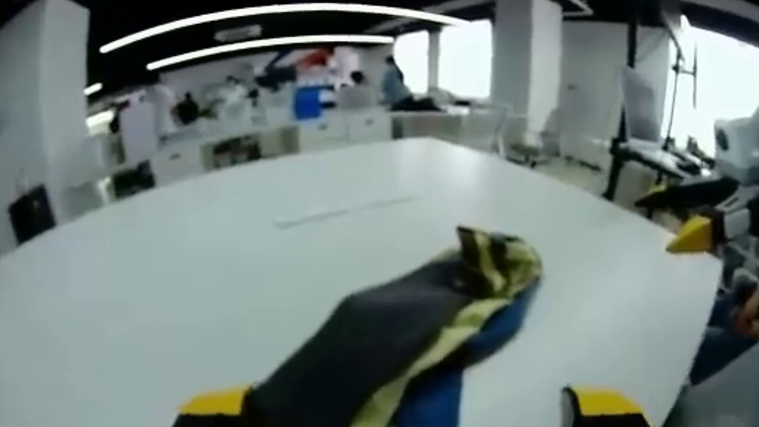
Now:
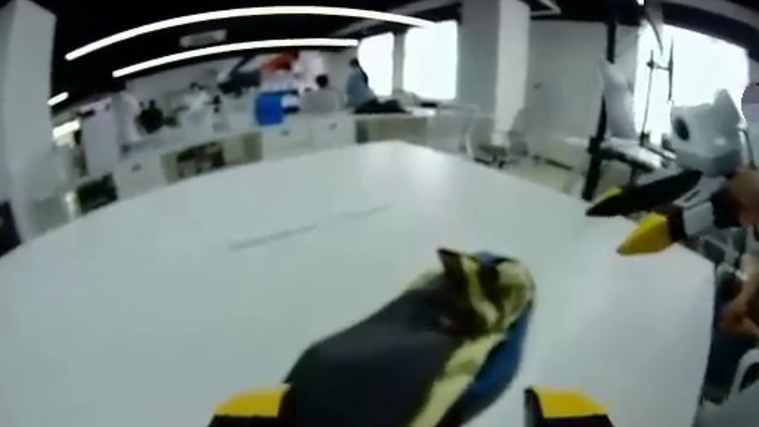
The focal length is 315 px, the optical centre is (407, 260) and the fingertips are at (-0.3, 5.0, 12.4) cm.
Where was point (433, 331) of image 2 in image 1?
[447, 290]
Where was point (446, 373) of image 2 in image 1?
[455, 322]
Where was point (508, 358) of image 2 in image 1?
[511, 319]
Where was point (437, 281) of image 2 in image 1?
[456, 256]
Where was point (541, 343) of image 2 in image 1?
[543, 313]
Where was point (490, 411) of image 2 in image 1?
[492, 359]
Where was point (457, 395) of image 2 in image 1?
[462, 340]
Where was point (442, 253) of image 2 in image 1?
[459, 230]
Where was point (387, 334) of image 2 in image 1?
[410, 290]
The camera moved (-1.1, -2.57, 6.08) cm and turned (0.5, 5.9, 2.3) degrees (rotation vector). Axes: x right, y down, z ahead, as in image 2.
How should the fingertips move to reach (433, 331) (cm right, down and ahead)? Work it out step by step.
In image 1: (447, 290)
Lens distortion: small
Corrected for the turn = (447, 290) rotated by (-0.5, -5.9, -2.3) degrees = (416, 292)
Shift in y = 292 - 331 = -39 px
Pixels from centre = 292 - 260 = 32 px
Depth = (focal length * move down - pixels from centre * move ahead) / shift = (315 * (-2.57) - 32 * 6.08) / (-39) = (-809.55 - 194.56) / (-39) = -1004.11 / (-39) = 25.7 cm
Right of the camera = (x - centre x) * depth / focal length = (433 - 407) * 25.7 / 315 = 2.1 cm
Down from the camera = (y - centre y) * depth / focal length = (331 - 260) * 25.7 / 315 = 5.8 cm
Offset = (right, down, depth) - fingertips = (2.1, 5.8, 25.7) - (-0.3, 5.0, 12.4) = (2.4, 0.8, 13.3) cm
Between the fingers? no
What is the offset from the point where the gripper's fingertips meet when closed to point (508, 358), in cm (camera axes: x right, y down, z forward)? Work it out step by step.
In image 1: (511, 319)
Lens distortion: too large to triangulate
Depth: about 25.5 cm
Right of the camera: about 8.8 cm
Down from the camera: about 8.5 cm
Offset = (right, down, depth) - fingertips = (8.8, 8.5, 25.5) - (-0.3, 5.0, 12.4) = (9.1, 3.5, 13.1) cm
Between the fingers? no
